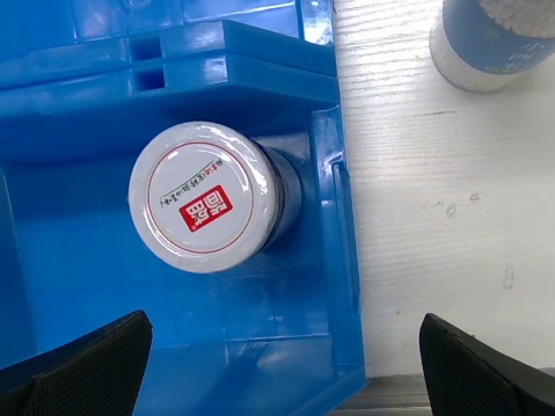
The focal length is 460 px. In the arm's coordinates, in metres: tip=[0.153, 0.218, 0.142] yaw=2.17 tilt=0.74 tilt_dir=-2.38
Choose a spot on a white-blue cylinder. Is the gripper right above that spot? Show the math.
White-blue cylinder: pixel (512, 37)
Where the gripper would land: (326, 268)
Offset right in the picture ~ 0.078 m
Offset up in the picture ~ 0.102 m
Picture right, in the arm's axes = (cos(yaw), sin(yaw)) = (cos(2.17), sin(2.17)) = (-0.564, 0.826)
Picture up, in the arm's axes = (-sin(yaw), cos(yaw)) = (-0.826, -0.564)
Move = offset right * picture right + offset up * picture up = 0.078 * (-0.564, 0.826) + 0.102 * (-0.826, -0.564) = (-0.128, 0.007) m
New position = tip + move = (0.153, 0.218) + (-0.128, 0.007) = (0.025, 0.225) m
Distance to move = sqrt((-0.128)**2 + 0.007**2) = 0.128 m
Lined up (within 0.02 m)? 0.128 >= 0.02, so no
